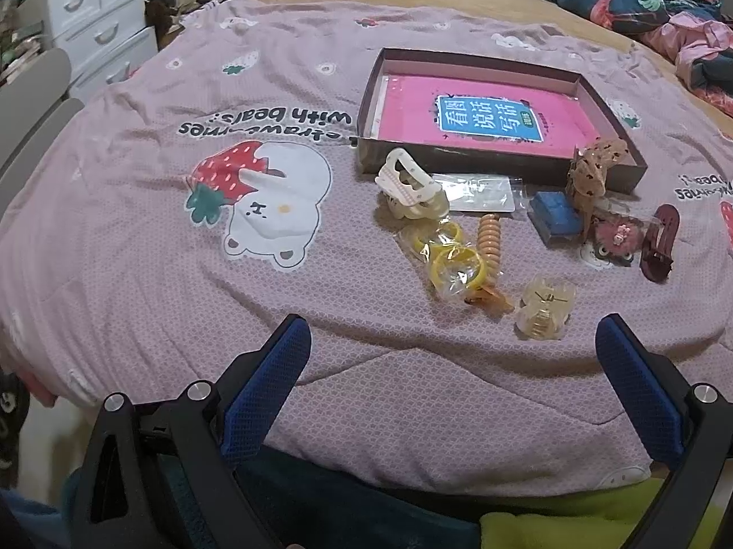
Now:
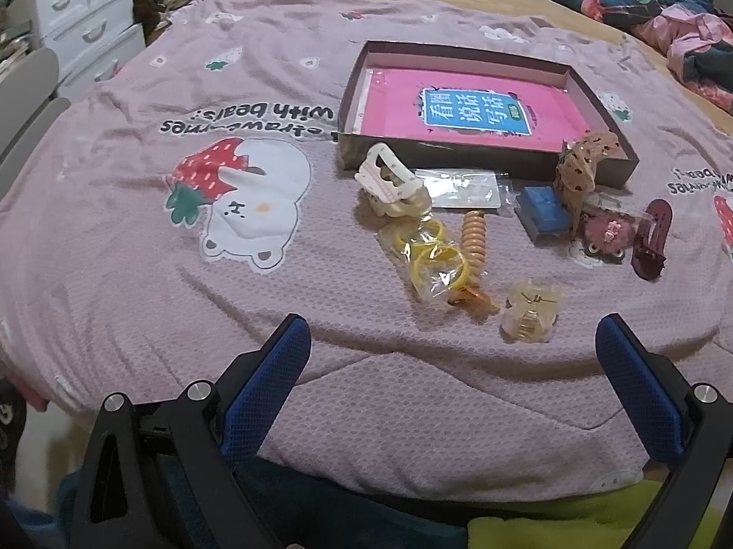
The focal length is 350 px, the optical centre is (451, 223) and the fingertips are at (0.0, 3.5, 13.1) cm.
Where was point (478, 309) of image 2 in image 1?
[493, 308]
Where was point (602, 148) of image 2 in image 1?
[612, 154]
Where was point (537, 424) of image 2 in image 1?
[550, 419]
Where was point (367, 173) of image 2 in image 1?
[386, 176]
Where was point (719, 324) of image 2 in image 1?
[725, 324]
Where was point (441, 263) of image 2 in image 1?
[459, 263]
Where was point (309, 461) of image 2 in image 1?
[328, 454]
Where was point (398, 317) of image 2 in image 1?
[417, 315]
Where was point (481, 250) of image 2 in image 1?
[496, 252]
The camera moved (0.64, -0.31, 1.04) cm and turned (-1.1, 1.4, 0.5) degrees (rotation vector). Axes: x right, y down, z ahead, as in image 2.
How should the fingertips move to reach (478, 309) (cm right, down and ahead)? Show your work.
Same point in image 1: (493, 308)
Lens distortion: small
With the camera's turn undone = (493, 308) rotated by (1.1, -1.4, -0.5) degrees = (485, 300)
Shift in y = 300 - 309 = -9 px, too small to triangulate
Depth ≈ 22.8 cm
Right of the camera = (x - centre x) * depth / focal length = (478 - 451) * 22.8 / 350 = 1.8 cm
Down from the camera = (y - centre y) * depth / focal length = (309 - 223) * 22.8 / 350 = 5.6 cm
From the fingertips = (right, down, depth) - fingertips = (1.8, 5.6, 22.8) - (0.0, 3.5, 13.1) = (1.8, 2.1, 9.7) cm
Between the fingers? no
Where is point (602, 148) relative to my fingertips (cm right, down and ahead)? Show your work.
Same point in image 1: (612, 154)
Lens distortion: too large to triangulate
Depth ≈ 27.4 cm
Right of the camera ≈ 12.9 cm
Down from the camera ≈ -6.5 cm
From the fingertips = (right, down, depth) - fingertips = (12.9, -6.5, 27.4) - (0.0, 3.5, 13.1) = (12.9, -10.0, 14.3) cm
Between the fingers? no
